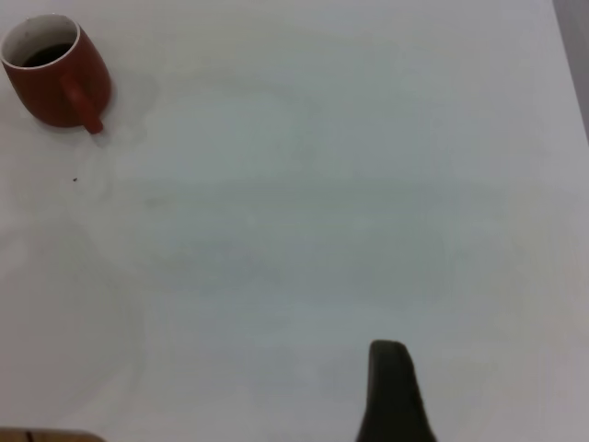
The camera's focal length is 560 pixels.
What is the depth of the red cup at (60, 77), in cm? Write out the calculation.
True span ≈ 12.7 cm
Edges: (26, 20), (93, 133)
Span in the image = √((93 - 26)² + (133 - 20)²) = 131 px
Depth = focal length · true span / span in the image = 560 · 12.7 / 131 = 54.3 cm
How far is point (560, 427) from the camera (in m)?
0.445
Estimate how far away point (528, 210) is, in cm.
54.1
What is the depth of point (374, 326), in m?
0.490
